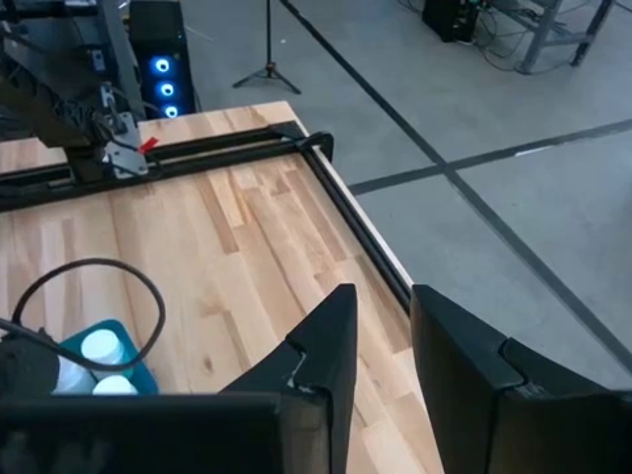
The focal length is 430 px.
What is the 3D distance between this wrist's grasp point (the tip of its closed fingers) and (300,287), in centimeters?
54.0

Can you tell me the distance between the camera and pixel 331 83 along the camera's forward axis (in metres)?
2.834

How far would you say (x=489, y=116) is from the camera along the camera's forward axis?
269.2 centimetres

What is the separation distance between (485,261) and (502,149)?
0.936 meters

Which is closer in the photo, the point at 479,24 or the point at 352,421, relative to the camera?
the point at 352,421

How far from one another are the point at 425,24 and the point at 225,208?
3.586 meters

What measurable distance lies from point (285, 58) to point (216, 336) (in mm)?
2806

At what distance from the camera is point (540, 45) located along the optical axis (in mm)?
3008

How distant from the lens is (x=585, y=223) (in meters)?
2.073

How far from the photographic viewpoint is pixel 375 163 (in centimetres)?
228.4

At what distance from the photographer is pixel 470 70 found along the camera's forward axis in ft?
10.252

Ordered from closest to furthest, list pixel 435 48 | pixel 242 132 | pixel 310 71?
1. pixel 242 132
2. pixel 310 71
3. pixel 435 48

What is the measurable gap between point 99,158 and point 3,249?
189 millimetres

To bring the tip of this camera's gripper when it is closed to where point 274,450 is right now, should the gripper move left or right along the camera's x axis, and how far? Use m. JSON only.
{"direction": "left", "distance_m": 0.023}

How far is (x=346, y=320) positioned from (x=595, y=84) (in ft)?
12.841

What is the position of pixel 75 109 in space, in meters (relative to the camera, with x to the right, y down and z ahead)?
(-0.336, -0.179, 0.627)

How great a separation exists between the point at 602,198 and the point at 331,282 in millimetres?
2225

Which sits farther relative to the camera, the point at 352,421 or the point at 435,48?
the point at 435,48

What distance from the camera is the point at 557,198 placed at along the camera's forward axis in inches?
86.43

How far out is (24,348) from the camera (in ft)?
1.332

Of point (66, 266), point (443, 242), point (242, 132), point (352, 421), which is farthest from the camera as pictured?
point (443, 242)

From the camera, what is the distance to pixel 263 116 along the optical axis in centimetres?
92.8

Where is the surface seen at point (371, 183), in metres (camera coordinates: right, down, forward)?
(0.289, -0.272, 2.173)

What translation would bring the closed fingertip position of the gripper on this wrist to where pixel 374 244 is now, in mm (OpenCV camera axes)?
(77, -6, 590)

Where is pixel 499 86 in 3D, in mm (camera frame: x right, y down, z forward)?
(1338, -1098, 2998)

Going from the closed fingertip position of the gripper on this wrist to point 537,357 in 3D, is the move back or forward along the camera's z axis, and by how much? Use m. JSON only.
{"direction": "back", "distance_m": 0.042}

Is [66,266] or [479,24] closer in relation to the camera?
[66,266]
